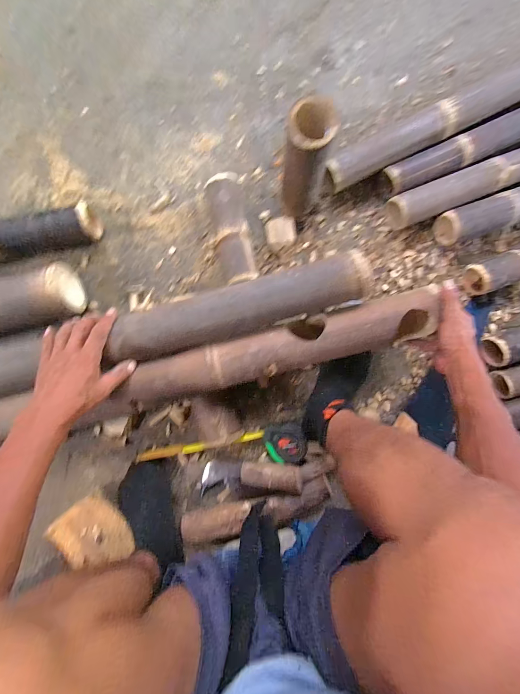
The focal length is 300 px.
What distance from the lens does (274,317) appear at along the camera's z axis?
47.4 centimetres

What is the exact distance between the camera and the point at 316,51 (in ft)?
1.98

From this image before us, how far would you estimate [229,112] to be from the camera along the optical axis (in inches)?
23.38

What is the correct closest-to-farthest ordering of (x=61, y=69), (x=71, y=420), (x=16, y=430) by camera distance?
(x=16, y=430), (x=71, y=420), (x=61, y=69)

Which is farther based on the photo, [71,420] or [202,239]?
[202,239]

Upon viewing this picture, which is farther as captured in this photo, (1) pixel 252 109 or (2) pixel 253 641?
(1) pixel 252 109

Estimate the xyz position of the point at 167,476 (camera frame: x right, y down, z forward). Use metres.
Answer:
(-0.183, 0.257, 0.588)

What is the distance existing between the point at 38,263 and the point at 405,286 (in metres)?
0.70

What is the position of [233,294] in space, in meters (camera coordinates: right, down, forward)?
(-0.040, -0.080, 0.456)

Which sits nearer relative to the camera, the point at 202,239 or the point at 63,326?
the point at 63,326

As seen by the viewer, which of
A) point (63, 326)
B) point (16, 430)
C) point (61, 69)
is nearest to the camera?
point (16, 430)

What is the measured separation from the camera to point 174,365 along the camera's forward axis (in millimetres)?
478

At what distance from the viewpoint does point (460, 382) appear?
43.3cm

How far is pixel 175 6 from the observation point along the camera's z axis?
1.936 ft

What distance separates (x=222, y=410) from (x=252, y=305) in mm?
203

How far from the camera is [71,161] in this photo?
23.09 inches

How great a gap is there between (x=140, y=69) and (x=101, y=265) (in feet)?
1.31

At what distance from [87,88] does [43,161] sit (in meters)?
0.17

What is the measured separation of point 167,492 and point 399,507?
1.563 ft

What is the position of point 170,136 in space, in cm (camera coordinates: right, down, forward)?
(-18.0, -42.1, 59.4)

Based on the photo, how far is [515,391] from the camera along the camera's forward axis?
0.57m

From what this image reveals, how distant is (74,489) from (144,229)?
52.5 cm

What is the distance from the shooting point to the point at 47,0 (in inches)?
23.26
